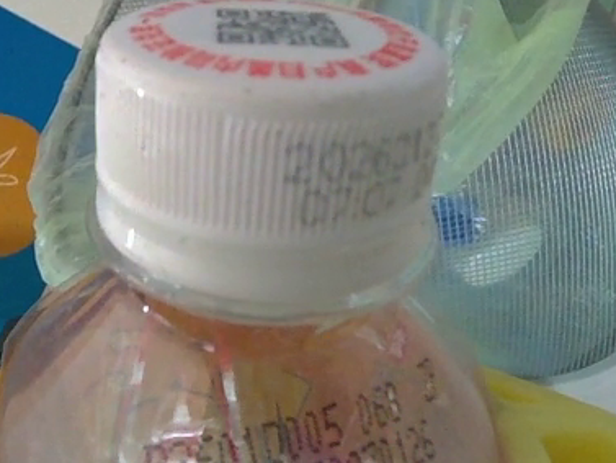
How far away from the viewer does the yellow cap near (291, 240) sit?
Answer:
I can't spot any yellow cap.
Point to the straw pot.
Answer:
I can't answer that: there isn't a straw pot in the photo.
